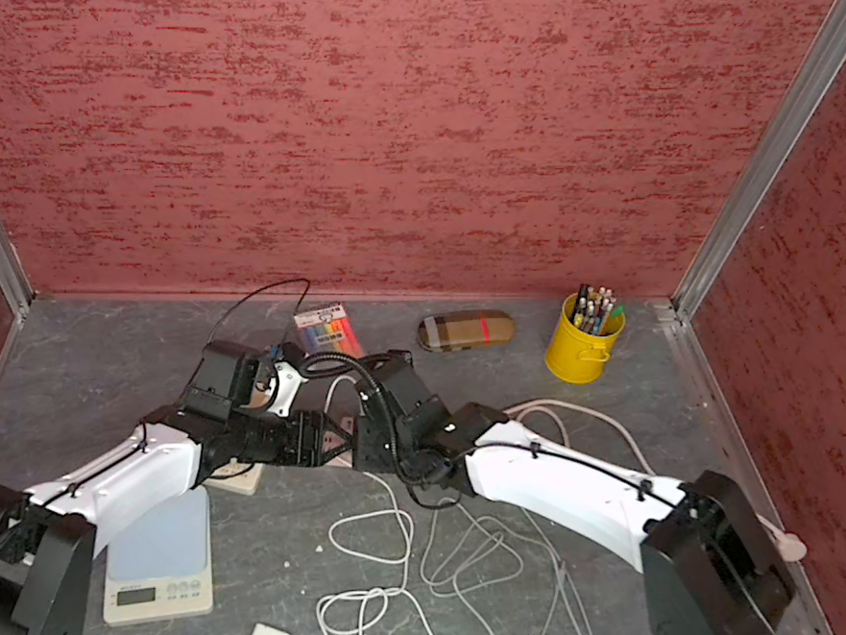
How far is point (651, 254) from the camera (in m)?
1.194
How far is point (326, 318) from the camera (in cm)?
118.8
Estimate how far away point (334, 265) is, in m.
1.210
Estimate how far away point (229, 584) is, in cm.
90.7
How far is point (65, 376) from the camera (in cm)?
112.5
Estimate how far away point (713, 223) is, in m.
1.140
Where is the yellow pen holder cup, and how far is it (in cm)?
(586, 328), 102.2 cm
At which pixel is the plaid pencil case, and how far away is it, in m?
(479, 329), 1.145 m
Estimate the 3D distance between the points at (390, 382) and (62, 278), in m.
0.782
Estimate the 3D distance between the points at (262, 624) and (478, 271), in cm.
69.9
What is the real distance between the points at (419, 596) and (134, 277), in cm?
73.1
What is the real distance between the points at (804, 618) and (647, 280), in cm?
58.7
